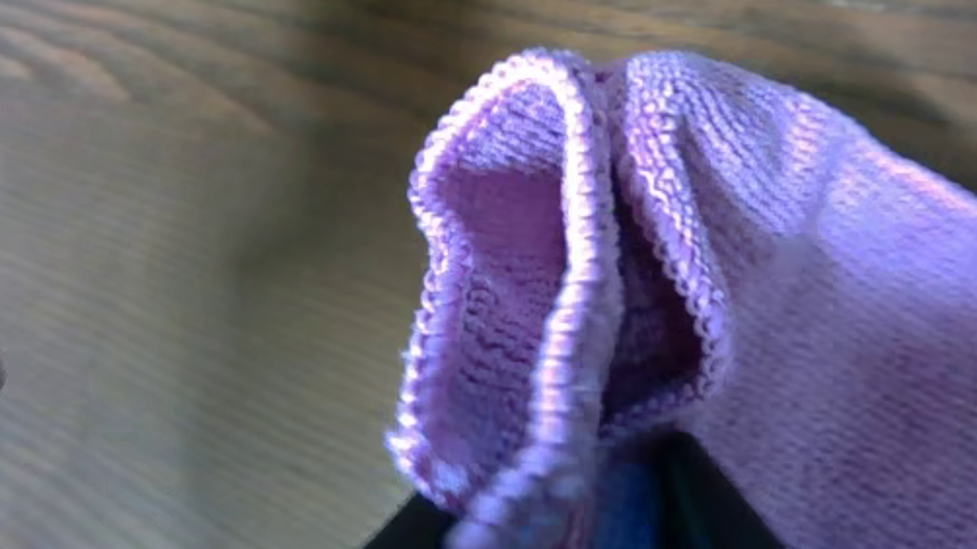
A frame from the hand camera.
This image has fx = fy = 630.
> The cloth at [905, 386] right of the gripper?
yes
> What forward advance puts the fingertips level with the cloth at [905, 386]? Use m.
0.033 metres
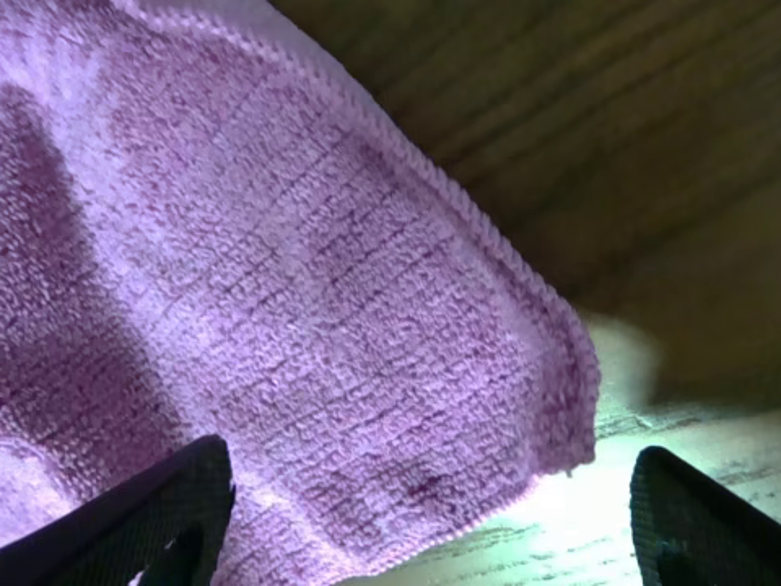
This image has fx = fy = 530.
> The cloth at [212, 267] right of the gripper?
no
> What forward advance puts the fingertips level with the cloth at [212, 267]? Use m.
0.047 metres
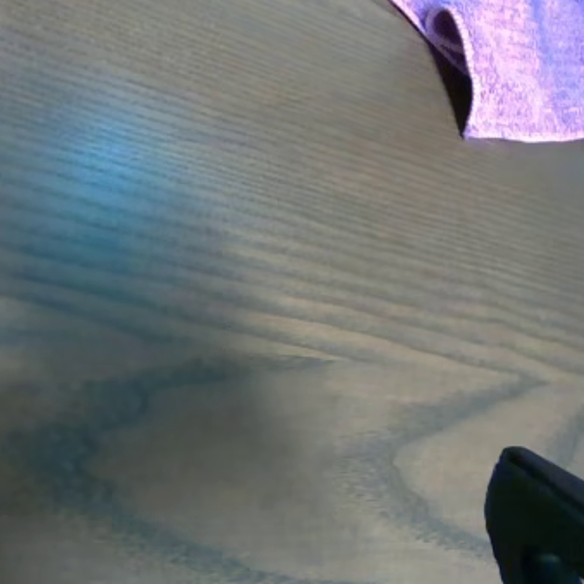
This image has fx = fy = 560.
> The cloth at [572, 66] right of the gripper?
yes
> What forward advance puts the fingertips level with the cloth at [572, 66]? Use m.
0.287 metres
